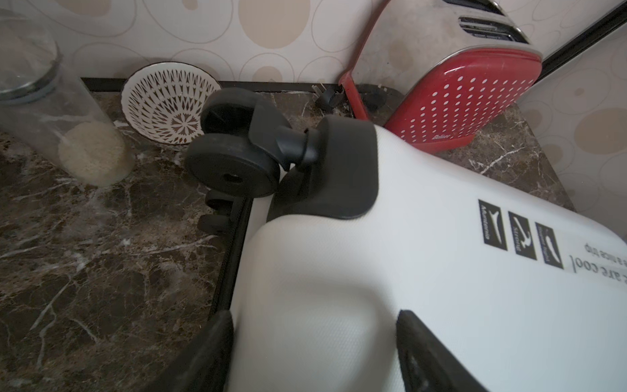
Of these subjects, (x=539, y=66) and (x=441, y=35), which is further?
(x=539, y=66)

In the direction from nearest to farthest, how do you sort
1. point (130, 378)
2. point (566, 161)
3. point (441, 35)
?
point (130, 378), point (441, 35), point (566, 161)

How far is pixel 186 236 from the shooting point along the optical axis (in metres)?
0.29

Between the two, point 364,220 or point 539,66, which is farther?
point 539,66

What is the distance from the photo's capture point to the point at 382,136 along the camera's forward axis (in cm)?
13.4

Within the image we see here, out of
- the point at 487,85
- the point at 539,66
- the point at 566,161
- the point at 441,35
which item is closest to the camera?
the point at 441,35

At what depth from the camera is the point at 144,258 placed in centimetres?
26.6

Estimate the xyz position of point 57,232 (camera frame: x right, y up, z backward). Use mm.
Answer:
(-281, -37, -250)

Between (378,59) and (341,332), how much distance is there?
0.38 metres

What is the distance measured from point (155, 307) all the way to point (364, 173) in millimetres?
278

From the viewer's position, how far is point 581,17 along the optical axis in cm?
50.7

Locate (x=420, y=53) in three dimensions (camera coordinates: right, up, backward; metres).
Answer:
(0.142, 0.177, -0.297)

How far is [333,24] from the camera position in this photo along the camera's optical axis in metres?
0.37

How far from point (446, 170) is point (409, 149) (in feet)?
0.10

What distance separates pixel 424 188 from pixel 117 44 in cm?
41.3

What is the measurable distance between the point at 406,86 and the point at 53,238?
45.9 centimetres

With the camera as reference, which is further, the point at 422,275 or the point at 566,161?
the point at 566,161

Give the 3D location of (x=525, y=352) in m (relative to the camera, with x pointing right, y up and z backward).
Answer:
(0.115, -0.080, -0.123)

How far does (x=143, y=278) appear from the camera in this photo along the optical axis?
0.854ft

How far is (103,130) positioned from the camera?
0.23 metres

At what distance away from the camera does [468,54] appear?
27.7 centimetres

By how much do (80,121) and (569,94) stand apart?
39.63 inches

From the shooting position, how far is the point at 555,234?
0.17 metres
